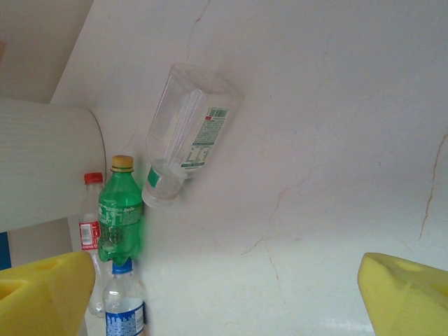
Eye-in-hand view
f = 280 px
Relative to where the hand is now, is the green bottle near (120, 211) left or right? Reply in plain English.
Hmm, left.
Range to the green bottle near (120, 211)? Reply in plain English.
Roughly 0.395 m from the viewpoint.
